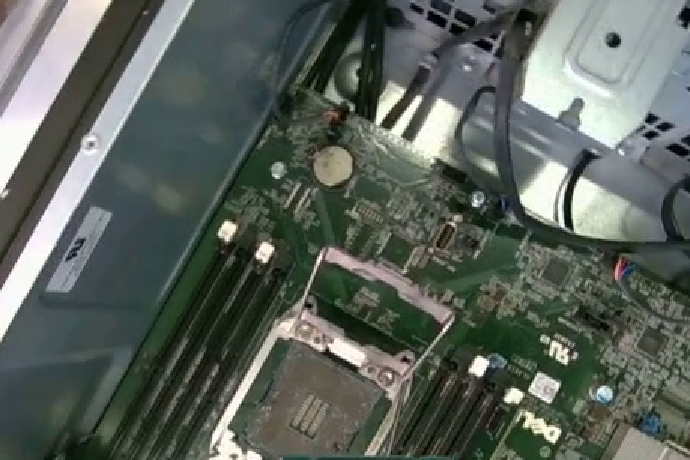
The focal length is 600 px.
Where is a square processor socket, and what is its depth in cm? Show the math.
Position in the image: (320, 403)
Edges: (269, 391), (355, 435)
Apparent size = √((355 − 269)² + (435 − 391)²) = 97 px
True size ≈ 4.7 cm
Depth = focal length × true size / apparent size = 600 × 4.7 / 97 = 29.1 cm
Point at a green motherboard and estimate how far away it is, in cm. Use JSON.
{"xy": [360, 307], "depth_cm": 29.9}
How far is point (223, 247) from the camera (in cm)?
29.1
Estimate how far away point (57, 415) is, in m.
0.25
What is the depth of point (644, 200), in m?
0.31
